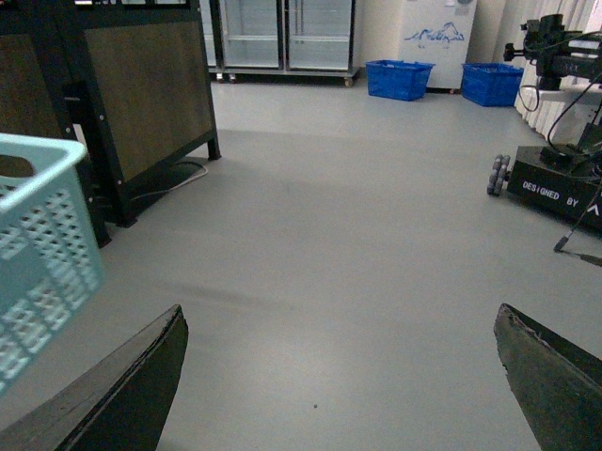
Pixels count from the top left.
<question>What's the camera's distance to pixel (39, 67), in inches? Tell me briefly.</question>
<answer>Roughly 34.7 inches from the viewpoint.</answer>
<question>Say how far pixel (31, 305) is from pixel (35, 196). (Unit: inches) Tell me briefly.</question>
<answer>Roughly 4.3 inches in a straight line.</answer>
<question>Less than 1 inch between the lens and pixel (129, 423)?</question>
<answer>No</answer>
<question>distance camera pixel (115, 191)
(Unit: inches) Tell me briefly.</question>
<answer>Looks like 45.8 inches.</answer>
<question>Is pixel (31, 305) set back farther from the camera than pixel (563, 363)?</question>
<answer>Yes</answer>
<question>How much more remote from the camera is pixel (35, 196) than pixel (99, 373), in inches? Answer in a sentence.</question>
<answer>It's 11.2 inches farther away.</answer>
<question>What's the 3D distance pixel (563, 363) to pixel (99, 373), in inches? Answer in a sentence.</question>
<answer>I get 3.7 inches.</answer>
